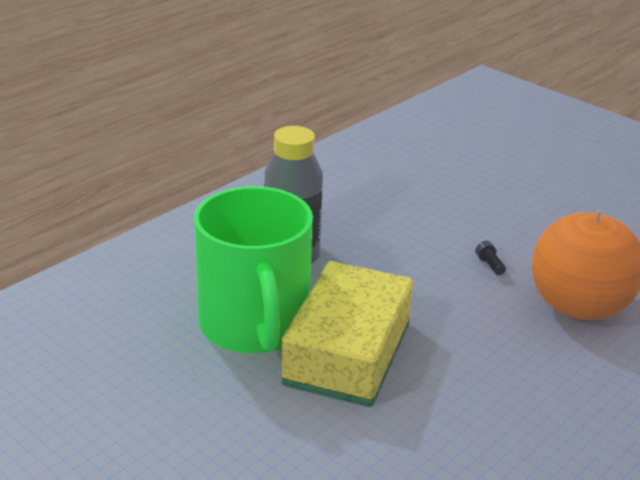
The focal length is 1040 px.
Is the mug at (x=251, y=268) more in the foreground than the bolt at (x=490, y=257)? yes
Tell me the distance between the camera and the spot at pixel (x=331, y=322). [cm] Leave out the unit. 68.8
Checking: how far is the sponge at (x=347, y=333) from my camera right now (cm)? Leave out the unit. 67.8
